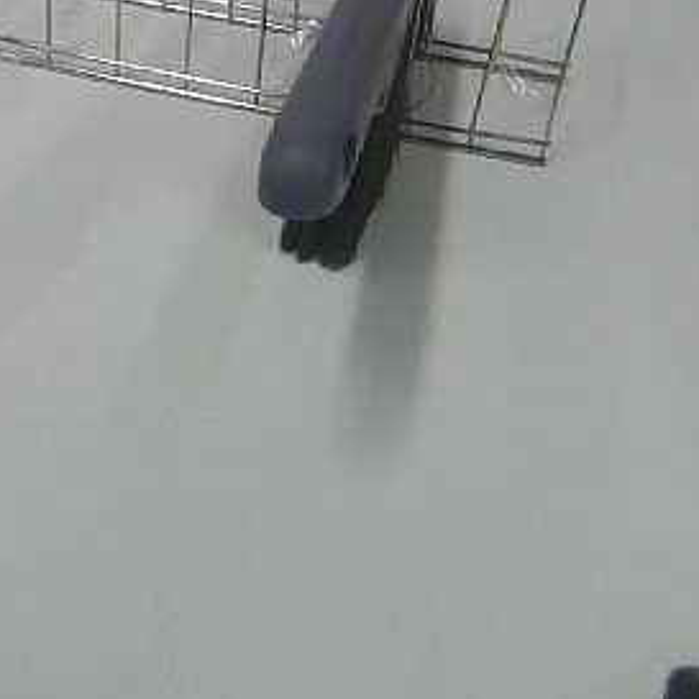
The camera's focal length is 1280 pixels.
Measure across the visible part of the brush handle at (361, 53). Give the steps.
Actual size ≈ 3.3 cm
Endpoints: (317, 36), (396, 68)
Size in the image = √((396 - 317)² + (68 - 36)²) = 85 px
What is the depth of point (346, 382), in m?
0.517
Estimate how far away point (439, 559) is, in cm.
45.9
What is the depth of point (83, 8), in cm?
69.9
